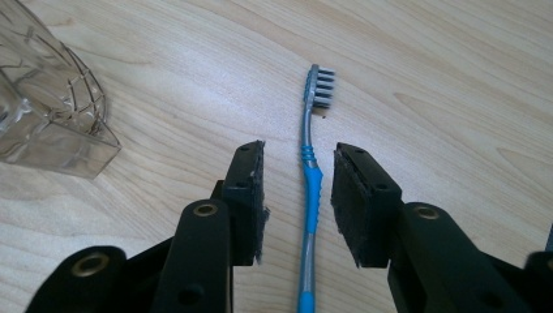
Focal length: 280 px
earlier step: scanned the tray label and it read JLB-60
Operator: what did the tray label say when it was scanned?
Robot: the tray label read JLB-60.
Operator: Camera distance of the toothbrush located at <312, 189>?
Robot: 0.163 m.
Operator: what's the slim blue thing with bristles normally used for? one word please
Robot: brushing
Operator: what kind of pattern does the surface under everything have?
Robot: it has a pale wood grain pattern.
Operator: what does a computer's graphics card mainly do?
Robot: it mainly renders the images that get shown on the screen.
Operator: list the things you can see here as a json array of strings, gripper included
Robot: ["toothbrush", "clear plastic container", "black gripper fingers", "light wood-look surface"]
